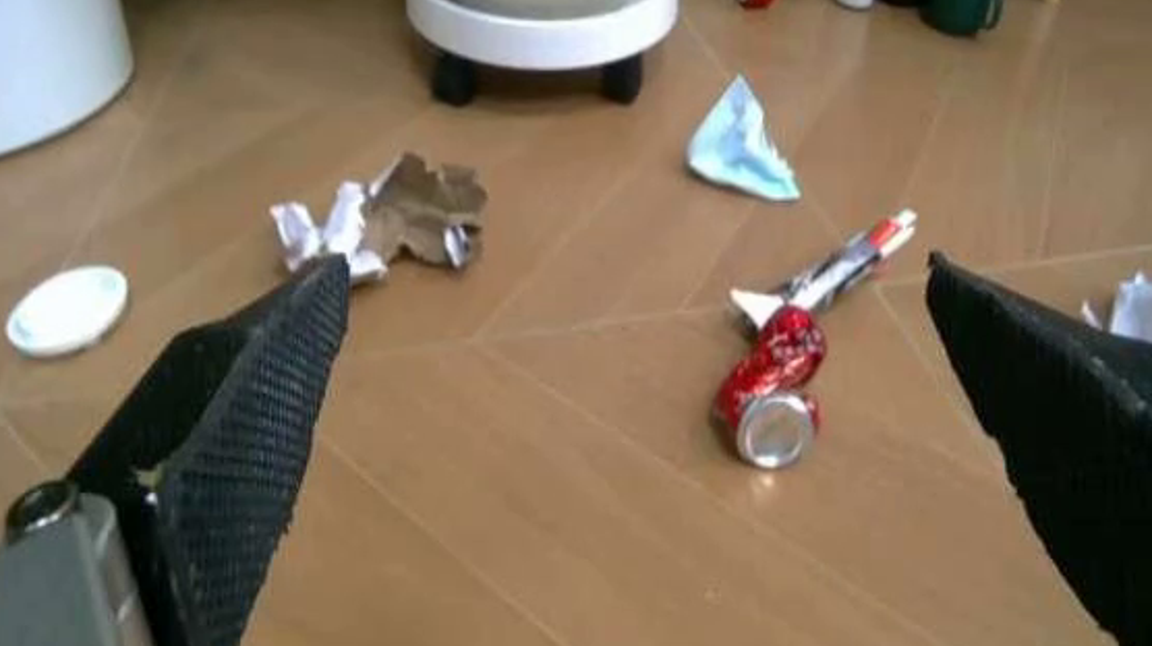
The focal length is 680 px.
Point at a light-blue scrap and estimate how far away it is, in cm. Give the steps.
Position in the image: (742, 148)
Endpoints: (692, 173), (769, 137)
Apparent span = sqrt((769 - 692)^2 + (173 - 137)^2) = 85 px
True span ≈ 9.8 cm
Distance from the camera = focal length * true span / apparent span = 680 * 9.8 / 85 = 78.4 cm
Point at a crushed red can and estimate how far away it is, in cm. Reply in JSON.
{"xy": [773, 379], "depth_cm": 53.9}
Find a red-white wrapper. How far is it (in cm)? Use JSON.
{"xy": [846, 263], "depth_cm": 64.0}
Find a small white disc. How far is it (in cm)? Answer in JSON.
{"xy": [67, 307], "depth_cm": 62.6}
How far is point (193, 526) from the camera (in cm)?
7.4
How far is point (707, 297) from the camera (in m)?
0.67
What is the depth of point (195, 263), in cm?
68.7
